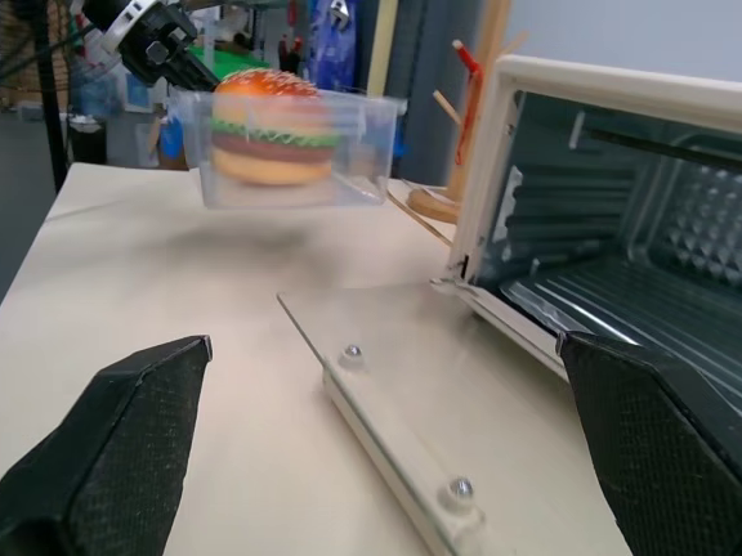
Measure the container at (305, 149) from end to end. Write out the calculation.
Actual span ≈ 15.2 cm
Opposite edges: (187, 151), (392, 149)
Span in the image = sqrt((392 - 187)^2 + (151 - 149)^2) = 205 px
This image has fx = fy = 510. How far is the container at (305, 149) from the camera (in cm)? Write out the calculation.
Distance from the camera = focal length * actual span / span in the image = 510 * 15.2 / 205 = 37.8 cm
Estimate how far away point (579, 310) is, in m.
0.362
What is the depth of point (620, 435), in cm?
8.1
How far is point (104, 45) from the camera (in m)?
0.412
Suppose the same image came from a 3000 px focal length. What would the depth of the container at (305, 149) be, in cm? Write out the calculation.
Distance from the camera = focal length * actual span / span in the image = 3000 * 15.2 / 205 = 222.4 cm
